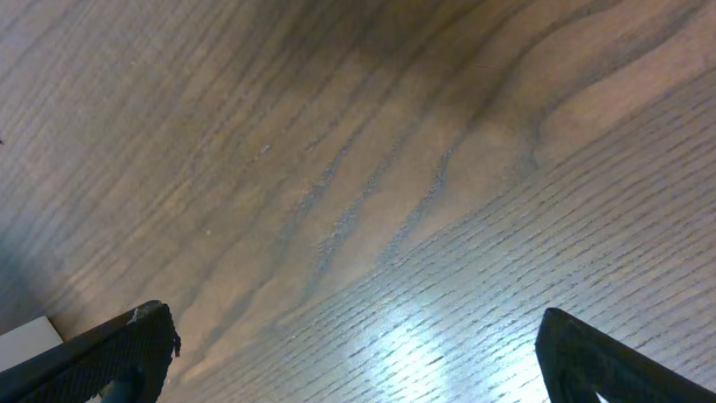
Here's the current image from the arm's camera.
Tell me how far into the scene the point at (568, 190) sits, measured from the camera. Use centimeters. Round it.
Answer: Roughly 15 centimeters from the viewpoint.
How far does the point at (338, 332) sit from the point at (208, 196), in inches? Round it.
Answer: Close to 4 inches.
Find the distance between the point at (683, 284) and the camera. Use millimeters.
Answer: It's about 149 millimeters away.
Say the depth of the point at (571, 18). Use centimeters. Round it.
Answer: That's 14 centimeters.
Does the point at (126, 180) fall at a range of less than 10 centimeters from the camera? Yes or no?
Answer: No
